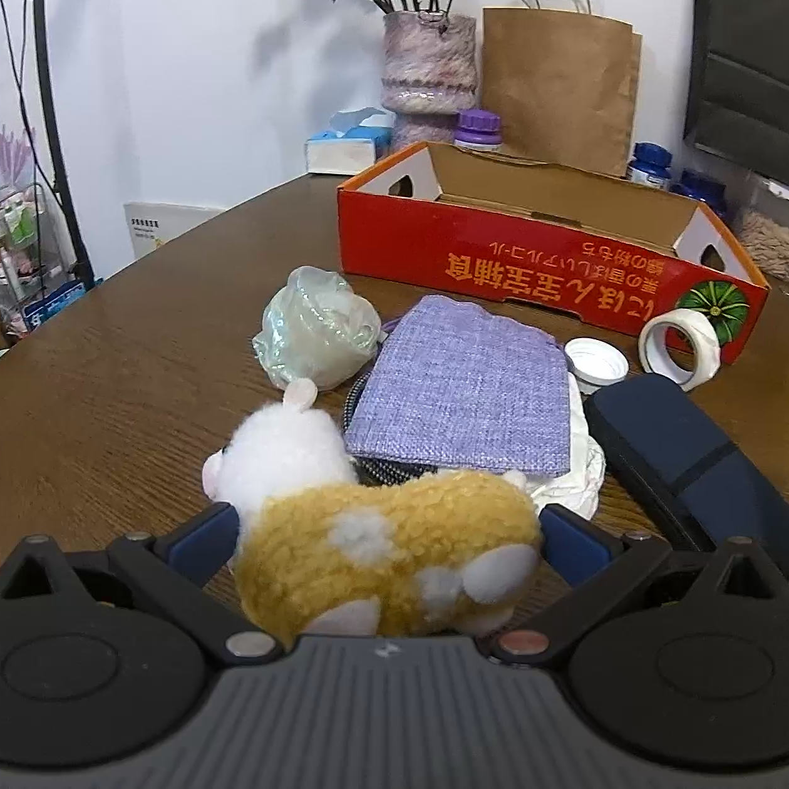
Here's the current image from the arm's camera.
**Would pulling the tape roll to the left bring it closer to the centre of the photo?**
Yes.

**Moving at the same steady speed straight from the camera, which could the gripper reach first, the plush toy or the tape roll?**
The plush toy.

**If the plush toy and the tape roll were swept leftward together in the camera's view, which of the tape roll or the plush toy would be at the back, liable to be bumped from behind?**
The tape roll.

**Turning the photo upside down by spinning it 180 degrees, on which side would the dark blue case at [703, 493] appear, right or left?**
Left.

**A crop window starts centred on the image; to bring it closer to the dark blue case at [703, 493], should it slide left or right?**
Right.

